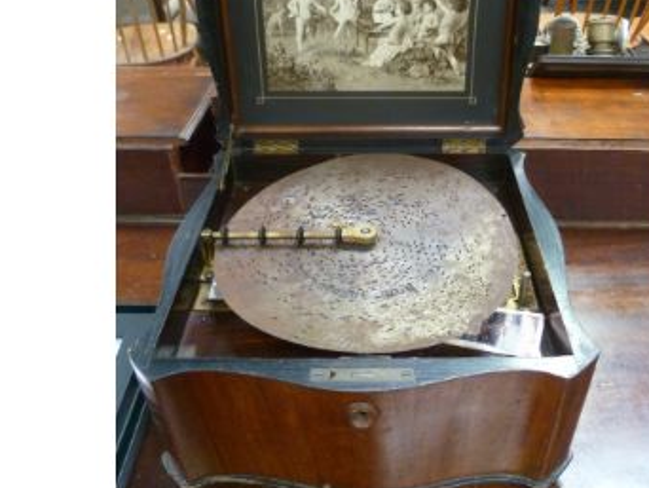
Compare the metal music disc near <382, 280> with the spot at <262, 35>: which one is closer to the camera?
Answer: The metal music disc near <382, 280>.
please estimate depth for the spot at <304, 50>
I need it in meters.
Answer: 1.144 meters.
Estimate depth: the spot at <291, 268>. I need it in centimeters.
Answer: 99.1 centimeters.
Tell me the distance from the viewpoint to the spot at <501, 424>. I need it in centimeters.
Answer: 88.0 centimeters.
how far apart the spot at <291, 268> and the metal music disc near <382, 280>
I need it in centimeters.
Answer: 10.4 centimeters.
